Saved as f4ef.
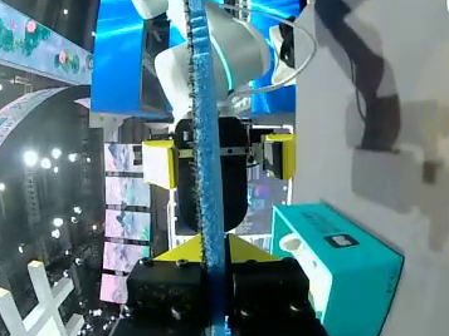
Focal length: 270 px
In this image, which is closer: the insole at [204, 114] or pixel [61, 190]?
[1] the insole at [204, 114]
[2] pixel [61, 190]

[1]

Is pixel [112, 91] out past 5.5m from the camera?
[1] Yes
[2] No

[2]

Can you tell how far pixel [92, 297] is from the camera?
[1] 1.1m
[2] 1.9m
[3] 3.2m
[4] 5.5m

[4]

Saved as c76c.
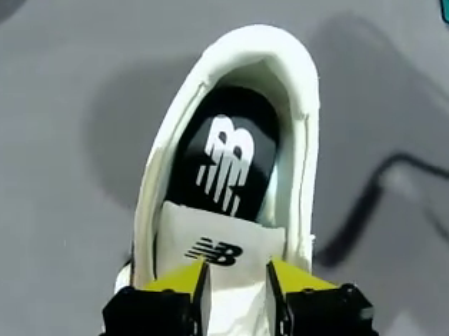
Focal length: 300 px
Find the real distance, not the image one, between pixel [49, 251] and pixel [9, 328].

0.1m

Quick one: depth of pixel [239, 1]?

0.2m

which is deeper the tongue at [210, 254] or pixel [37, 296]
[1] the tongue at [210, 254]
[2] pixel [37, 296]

[2]

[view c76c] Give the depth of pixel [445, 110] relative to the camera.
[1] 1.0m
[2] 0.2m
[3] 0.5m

[2]

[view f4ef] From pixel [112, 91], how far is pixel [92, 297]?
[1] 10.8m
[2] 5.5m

[2]

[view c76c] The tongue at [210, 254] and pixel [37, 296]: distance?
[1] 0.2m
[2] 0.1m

[1]

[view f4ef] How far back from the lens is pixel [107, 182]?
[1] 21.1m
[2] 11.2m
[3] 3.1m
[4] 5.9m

[4]

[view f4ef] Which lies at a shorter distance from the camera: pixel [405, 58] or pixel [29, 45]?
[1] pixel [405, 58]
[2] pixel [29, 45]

[1]

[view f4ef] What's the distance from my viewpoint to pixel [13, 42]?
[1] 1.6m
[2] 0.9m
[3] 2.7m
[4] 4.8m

[3]

